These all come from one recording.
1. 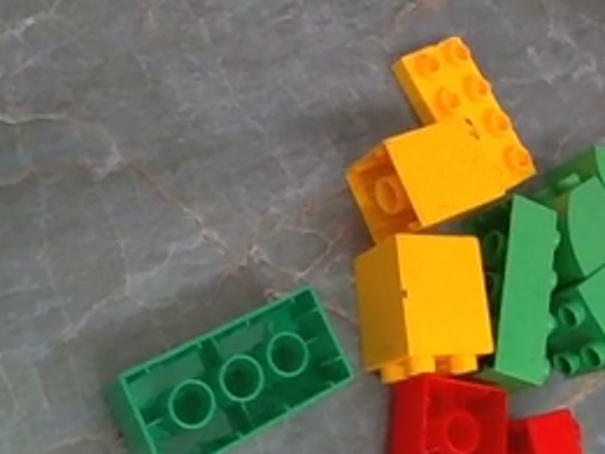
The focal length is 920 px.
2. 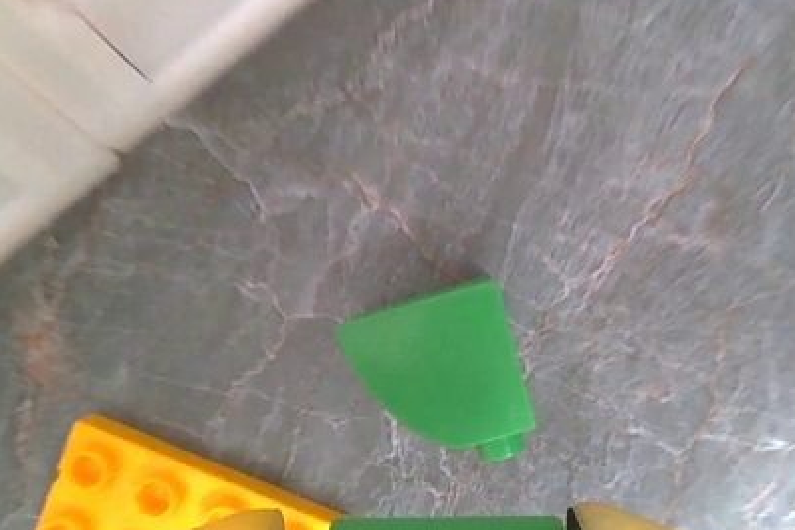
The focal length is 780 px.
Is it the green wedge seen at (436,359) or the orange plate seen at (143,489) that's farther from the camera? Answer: The orange plate
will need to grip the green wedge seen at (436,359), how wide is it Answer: 27 mm
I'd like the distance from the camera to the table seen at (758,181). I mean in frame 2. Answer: 172 mm
